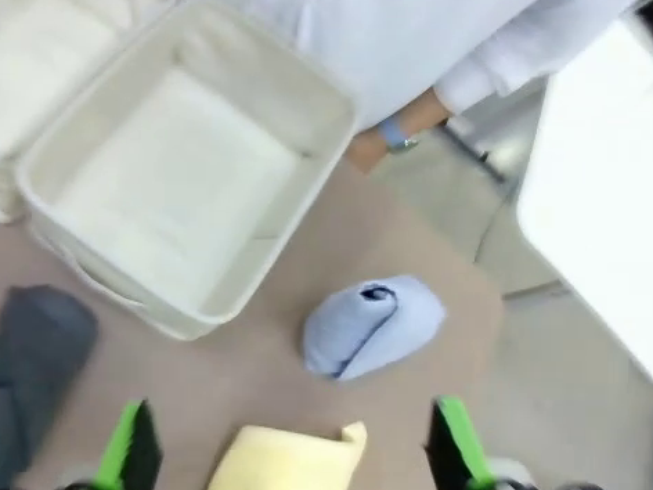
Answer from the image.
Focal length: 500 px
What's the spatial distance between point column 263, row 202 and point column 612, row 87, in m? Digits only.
1.073
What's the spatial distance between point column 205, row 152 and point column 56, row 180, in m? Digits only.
0.180
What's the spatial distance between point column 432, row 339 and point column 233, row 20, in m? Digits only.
0.458
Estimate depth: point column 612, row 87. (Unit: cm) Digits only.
114.2
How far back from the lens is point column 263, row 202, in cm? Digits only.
57.5
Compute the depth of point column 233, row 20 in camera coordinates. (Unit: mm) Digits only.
484
